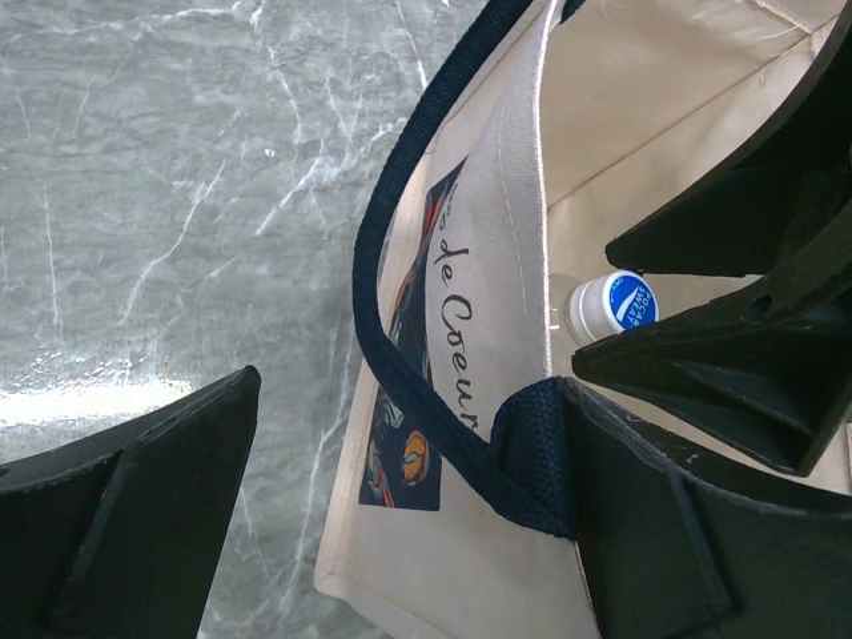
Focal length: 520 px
### Tell me how much farther the gripper must advance to line up with the blue-capped bottle at column 590, row 312. Answer in centimeters.
5.5

### Tell me if the blue-capped bottle at column 590, row 312 is further right than the fingers. Yes or no?
Yes.

### How far are the tips of the gripper jaws from the bag at column 507, row 505 (centimeters)?
4.3

